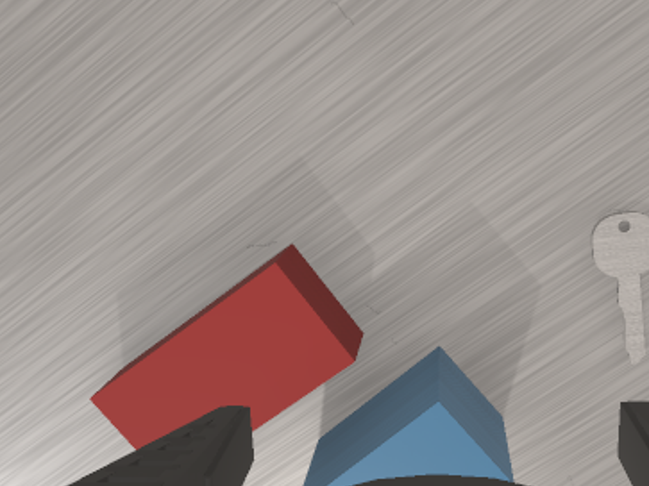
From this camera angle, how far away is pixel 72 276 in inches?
10.20

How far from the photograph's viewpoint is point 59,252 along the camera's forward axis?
25.8cm

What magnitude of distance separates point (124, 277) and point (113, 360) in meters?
0.031

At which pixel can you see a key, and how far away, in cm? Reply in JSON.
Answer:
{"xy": [628, 267], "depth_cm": 22.3}

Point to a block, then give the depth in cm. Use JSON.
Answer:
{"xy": [236, 354], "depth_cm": 22.9}

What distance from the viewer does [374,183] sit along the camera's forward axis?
0.768ft

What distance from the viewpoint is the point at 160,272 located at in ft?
0.832

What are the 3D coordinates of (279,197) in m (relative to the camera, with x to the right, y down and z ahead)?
(-0.014, -0.015, 0.240)

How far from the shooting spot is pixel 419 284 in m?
0.240

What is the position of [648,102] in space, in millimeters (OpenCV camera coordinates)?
(102, -44, 214)

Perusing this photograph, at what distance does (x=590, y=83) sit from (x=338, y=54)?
0.080 m

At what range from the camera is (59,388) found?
0.271 metres

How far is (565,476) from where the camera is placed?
0.812 feet

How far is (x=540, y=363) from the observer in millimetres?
239

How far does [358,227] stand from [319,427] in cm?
7.6
